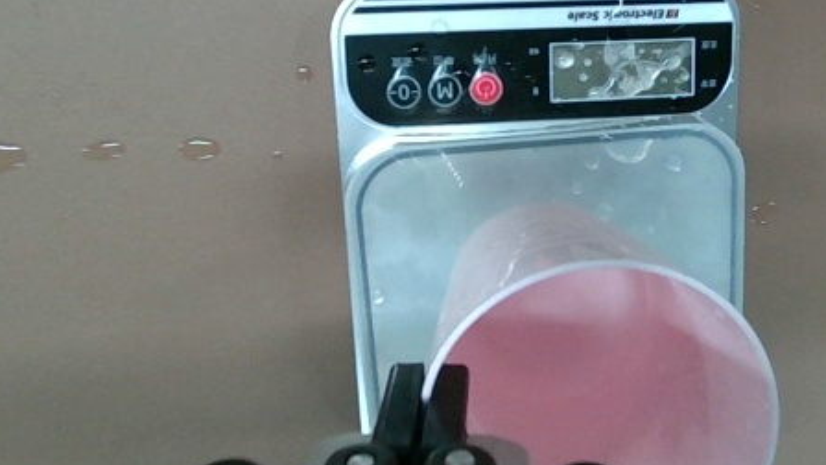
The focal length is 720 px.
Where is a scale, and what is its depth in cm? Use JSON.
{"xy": [493, 95], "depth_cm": 25.1}
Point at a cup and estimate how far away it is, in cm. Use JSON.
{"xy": [603, 357], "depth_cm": 23.3}
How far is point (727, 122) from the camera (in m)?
0.266
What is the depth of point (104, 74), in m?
0.258
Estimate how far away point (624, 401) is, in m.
0.214
